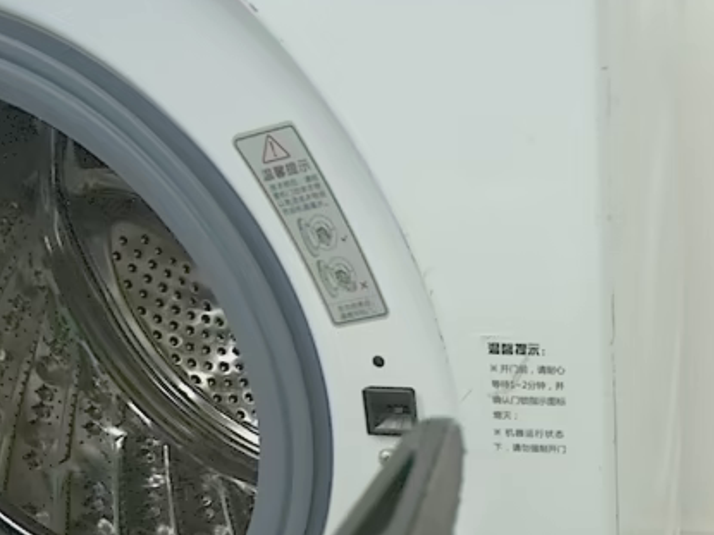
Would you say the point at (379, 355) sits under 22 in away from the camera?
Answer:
yes
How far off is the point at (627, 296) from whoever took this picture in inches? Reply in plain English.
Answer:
Relative to the camera, the point at (627, 296) sits at a depth of 13.3 in.
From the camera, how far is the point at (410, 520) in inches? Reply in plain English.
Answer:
The estimated depth of the point at (410, 520) from the camera is 3.7 in.
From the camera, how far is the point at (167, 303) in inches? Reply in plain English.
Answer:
In this image, the depth of the point at (167, 303) is roughly 34.7 in.
